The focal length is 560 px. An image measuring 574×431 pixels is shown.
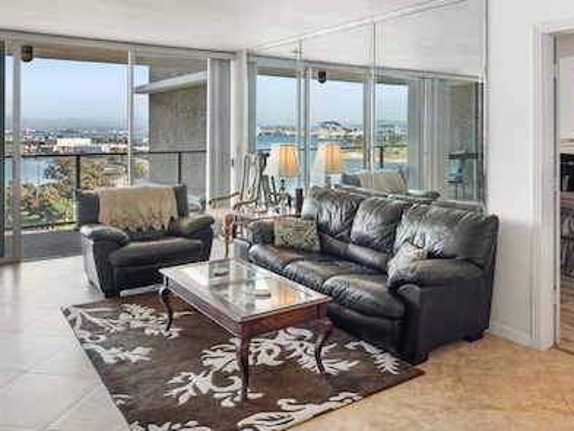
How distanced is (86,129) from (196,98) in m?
1.49

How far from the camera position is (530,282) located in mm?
3722

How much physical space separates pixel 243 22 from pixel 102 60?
7.90ft

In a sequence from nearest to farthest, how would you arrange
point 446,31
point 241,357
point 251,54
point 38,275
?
1. point 241,357
2. point 446,31
3. point 38,275
4. point 251,54

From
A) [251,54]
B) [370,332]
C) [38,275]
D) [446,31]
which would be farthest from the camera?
[251,54]

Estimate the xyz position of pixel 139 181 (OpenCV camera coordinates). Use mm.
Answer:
(-1853, -424, 7281)

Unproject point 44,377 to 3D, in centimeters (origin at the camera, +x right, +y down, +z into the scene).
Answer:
(-141, 95, 339)

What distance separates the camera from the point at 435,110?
4.58 m

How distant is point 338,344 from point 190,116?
4.91 metres

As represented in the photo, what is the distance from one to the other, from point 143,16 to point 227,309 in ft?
10.8

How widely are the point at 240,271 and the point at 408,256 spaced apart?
1.21m

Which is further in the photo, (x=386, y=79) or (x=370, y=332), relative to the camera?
(x=386, y=79)

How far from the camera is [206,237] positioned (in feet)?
18.7

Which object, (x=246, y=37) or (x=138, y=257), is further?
(x=246, y=37)

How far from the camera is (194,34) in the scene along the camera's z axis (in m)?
6.16

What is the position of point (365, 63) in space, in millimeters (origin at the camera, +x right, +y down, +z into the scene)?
(736, -1407, 5185)

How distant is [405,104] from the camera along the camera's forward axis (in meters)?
4.90

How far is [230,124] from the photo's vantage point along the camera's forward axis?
25.3 ft

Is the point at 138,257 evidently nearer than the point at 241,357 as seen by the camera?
No

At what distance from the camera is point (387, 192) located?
16.8 feet

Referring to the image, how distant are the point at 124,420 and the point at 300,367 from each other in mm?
1062

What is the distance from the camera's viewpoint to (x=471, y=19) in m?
4.06

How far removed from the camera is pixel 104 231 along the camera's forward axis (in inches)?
197
